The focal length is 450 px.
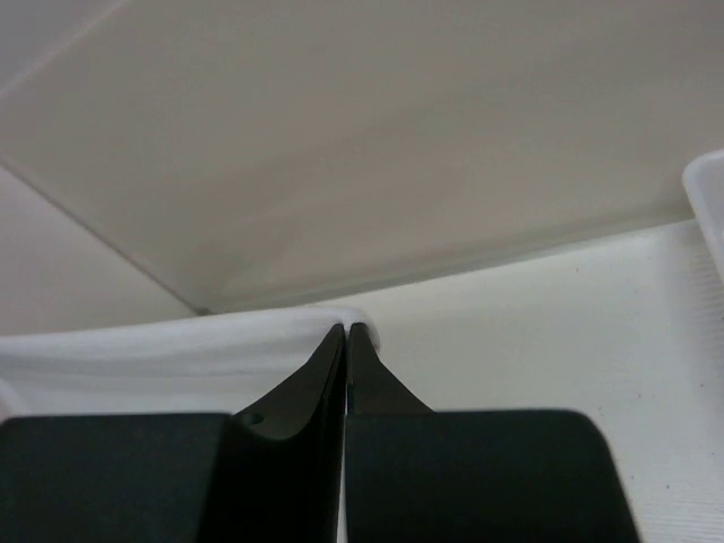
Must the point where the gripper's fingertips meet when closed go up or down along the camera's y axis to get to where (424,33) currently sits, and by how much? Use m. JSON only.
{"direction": "up", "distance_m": 0.277}

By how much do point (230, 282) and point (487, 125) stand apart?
24.09 inches

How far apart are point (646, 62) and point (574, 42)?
8.0 cm

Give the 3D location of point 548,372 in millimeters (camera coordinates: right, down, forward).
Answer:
(237, 125, 571)

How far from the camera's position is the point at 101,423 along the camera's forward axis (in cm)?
3.4

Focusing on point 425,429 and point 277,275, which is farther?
point 277,275

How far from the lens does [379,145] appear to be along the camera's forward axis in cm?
59.1

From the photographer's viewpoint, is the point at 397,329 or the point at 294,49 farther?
the point at 397,329

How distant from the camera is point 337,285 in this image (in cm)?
86.9

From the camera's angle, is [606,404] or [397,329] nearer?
[606,404]

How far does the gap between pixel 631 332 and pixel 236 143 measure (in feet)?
1.900

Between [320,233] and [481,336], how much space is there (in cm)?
31.0

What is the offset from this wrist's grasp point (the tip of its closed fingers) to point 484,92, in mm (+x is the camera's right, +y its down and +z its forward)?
(144, -231, 361)

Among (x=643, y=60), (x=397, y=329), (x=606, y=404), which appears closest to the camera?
(x=643, y=60)

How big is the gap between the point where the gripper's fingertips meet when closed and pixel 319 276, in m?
0.710

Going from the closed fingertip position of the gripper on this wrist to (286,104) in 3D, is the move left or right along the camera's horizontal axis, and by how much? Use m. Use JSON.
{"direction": "left", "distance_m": 0.093}

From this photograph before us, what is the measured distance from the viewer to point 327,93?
542 mm

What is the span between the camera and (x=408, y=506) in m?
0.030

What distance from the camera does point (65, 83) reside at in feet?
1.949

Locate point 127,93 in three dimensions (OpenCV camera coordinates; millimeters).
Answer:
(-317, -244, 589)

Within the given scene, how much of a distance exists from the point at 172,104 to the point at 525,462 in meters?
0.666

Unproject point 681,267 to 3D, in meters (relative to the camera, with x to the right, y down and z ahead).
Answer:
(0.411, -0.010, 0.570)

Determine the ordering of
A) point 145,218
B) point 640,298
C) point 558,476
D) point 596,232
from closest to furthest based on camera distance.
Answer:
point 558,476
point 640,298
point 596,232
point 145,218

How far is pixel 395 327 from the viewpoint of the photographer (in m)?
0.740

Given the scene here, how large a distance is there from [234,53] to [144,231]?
1.462 feet

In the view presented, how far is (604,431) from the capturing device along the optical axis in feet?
1.640

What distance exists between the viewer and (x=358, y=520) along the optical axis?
1.15 inches
